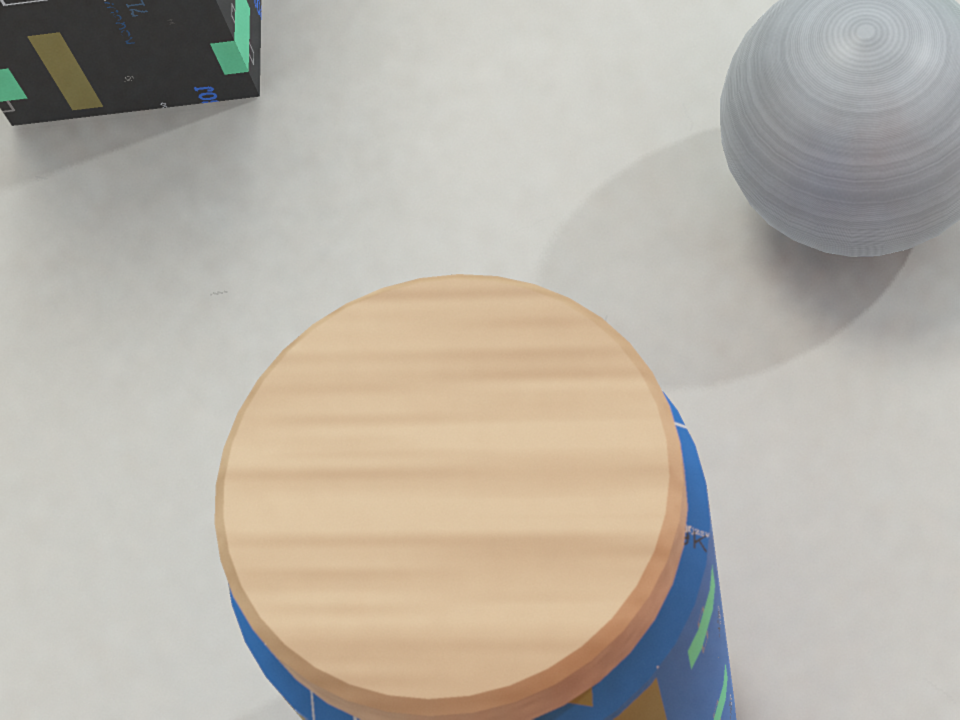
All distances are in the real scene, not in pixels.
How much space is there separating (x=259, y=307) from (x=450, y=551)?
0.214m

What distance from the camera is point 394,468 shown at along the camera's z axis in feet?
0.994

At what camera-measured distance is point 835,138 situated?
42.7cm

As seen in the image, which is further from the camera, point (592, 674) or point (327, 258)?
point (327, 258)

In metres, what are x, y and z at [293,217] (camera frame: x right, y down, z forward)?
(-0.049, -0.037, 0.509)

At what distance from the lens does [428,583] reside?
0.294m

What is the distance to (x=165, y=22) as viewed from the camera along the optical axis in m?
0.495

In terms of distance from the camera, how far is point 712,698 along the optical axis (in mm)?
356

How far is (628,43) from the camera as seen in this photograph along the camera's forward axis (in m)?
0.517

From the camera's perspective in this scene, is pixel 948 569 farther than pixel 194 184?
No

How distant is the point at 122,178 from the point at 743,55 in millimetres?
175

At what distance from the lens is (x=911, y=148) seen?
1.399 ft

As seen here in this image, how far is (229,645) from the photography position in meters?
0.459

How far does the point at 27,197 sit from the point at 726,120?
0.194m

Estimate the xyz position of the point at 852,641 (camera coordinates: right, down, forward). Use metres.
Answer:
(0.084, 0.063, 0.437)

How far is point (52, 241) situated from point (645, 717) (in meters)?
0.261

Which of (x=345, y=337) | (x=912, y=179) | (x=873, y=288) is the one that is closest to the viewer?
(x=345, y=337)
